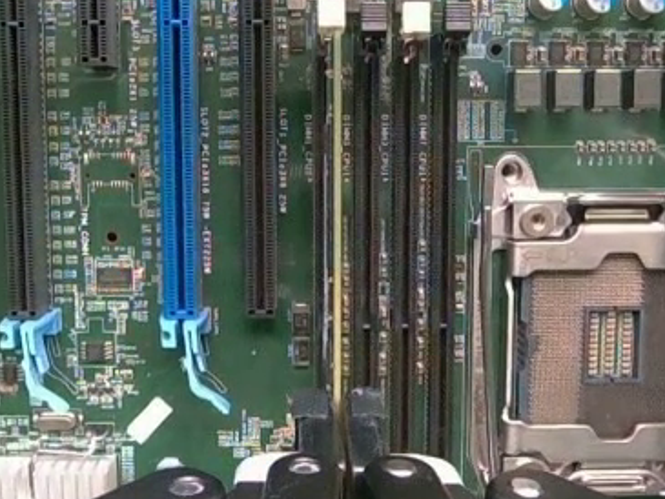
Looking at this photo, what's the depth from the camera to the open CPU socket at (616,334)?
20.2cm
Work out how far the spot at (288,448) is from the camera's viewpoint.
20.2cm
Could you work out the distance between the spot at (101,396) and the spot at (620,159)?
15.5cm
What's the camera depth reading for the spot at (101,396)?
19.7cm
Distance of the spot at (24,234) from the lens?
18.4cm
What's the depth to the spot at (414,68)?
18.5cm
